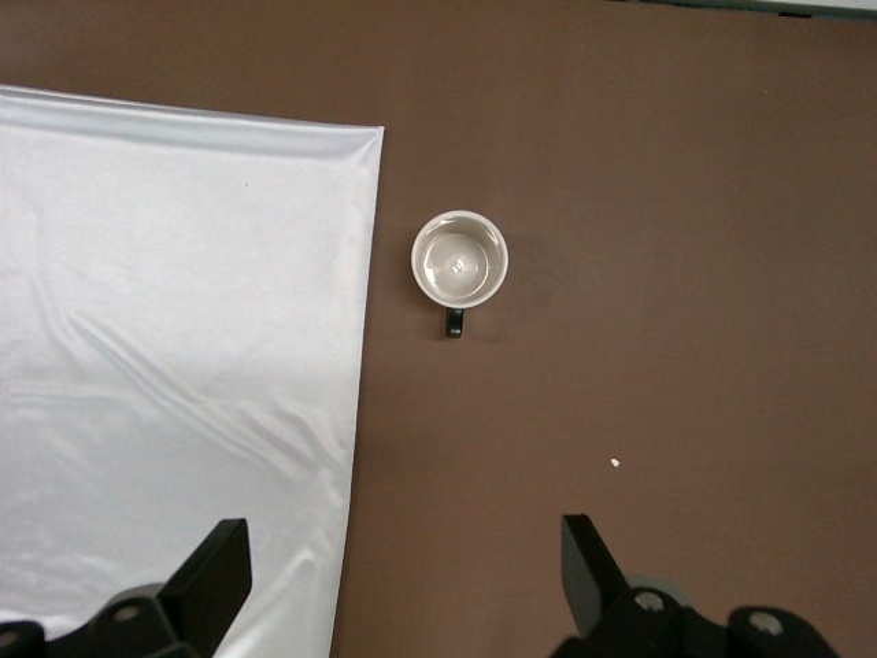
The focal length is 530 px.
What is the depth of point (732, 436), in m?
0.631
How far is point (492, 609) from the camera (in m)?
0.635
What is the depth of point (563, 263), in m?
0.627
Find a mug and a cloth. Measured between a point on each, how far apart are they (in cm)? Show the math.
Mug: at (458, 252), depth ~ 62.8 cm
Cloth: at (187, 250), depth ~ 61.8 cm
Offset in the image plane ~ 31.8 cm
Depth offset = 62.8 - 61.8 = 1.0 cm
Distance = sqrt(offset in the image plane**2 + depth offset**2) = sqrt(31.8**2 + 1.0**2) = 31.8 cm
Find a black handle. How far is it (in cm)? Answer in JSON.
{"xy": [455, 314], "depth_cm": 61.9}
